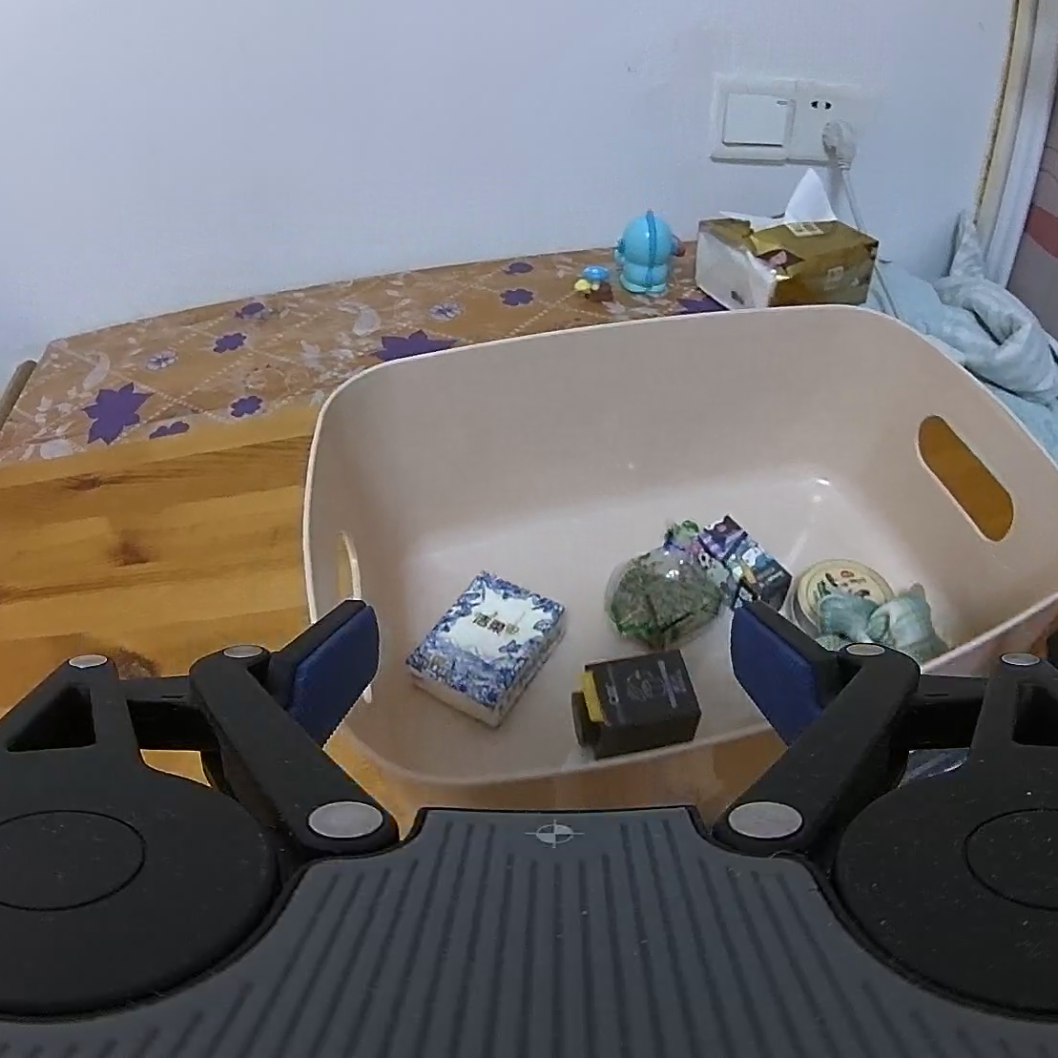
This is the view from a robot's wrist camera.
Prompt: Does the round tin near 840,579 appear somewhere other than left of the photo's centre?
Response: yes

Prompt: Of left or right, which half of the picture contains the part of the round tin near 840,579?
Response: right

